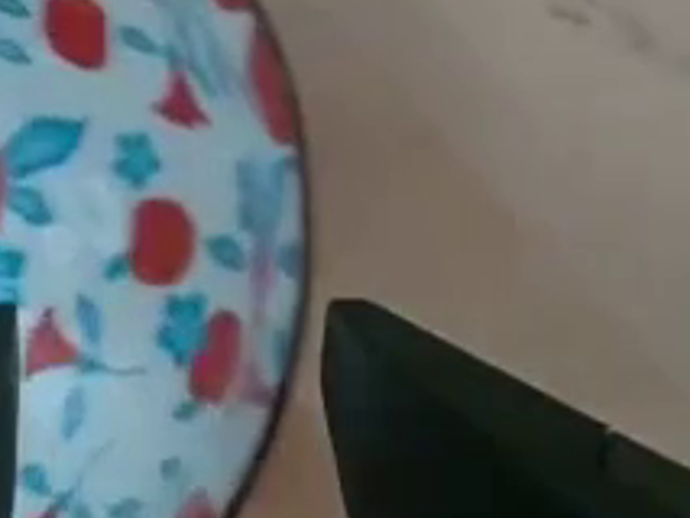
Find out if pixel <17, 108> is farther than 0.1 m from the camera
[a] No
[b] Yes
b
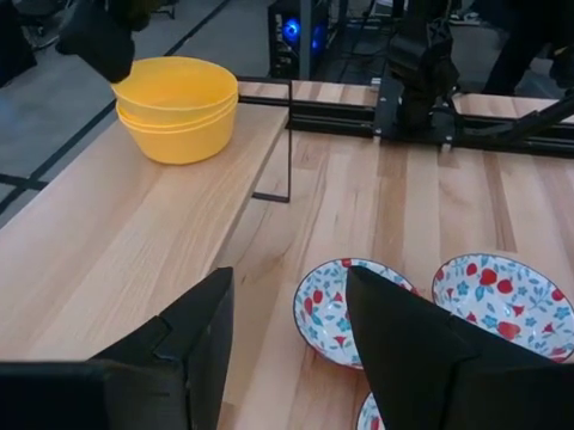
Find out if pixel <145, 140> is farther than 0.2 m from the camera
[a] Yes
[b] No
a
